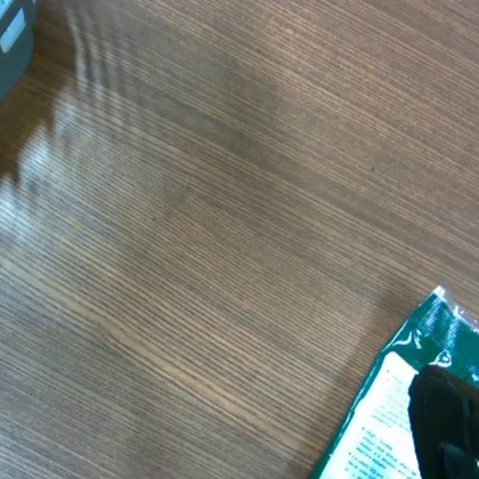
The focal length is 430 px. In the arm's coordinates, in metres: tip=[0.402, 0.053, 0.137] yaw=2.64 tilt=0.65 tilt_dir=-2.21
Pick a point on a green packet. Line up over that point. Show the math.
Green packet: at (441, 338)
Where the gripper would land: (157, 349)
Error right in the image ≈ 0.164 m
Error up in the image ≈ 0.007 m
Image right, in the arm's axes = (cos(yaw), sin(yaw)) = (cos(2.64), sin(2.64)) = (-0.877, 0.481)
Image up, in the arm's axes = (-sin(yaw), cos(yaw)) = (-0.481, -0.877)
Move = error right · image right + error up · image up = 0.164 · (-0.877, 0.481) + 0.007 · (-0.481, -0.877) = (-0.147, 0.073) m
Target = tip + move = (0.402, 0.053) + (-0.147, 0.073) = (0.255, 0.126) m
Length of the move = √((-0.147)² + 0.073²) = 0.164 m
Lined up before the move (within 0.02 m)? 0.164 ≥ 0.02, so no
